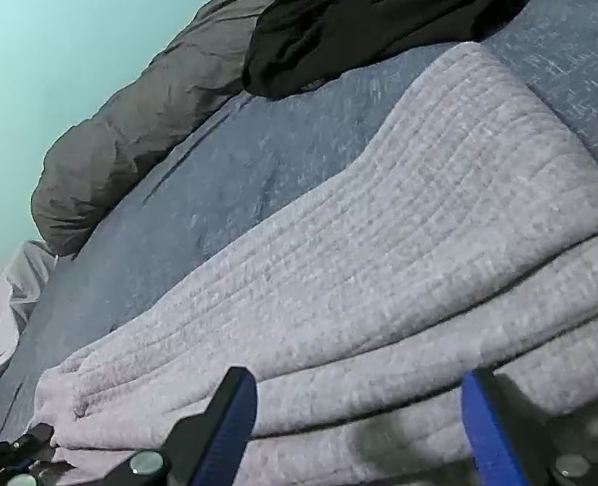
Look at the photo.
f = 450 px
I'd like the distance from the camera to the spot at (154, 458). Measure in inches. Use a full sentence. In camera coordinates, the spot at (154, 458) has a depth of 3.1 inches.
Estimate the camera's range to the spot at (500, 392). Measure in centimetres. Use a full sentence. From the lens, the spot at (500, 392) is about 9.4 centimetres away.
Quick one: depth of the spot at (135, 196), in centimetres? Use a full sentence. From the lens, the spot at (135, 196) is about 92.0 centimetres away.
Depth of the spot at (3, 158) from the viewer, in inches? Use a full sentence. Seen from the camera, the spot at (3, 158) lies at a depth of 50.7 inches.
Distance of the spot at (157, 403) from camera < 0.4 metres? yep
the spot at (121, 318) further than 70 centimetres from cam nope
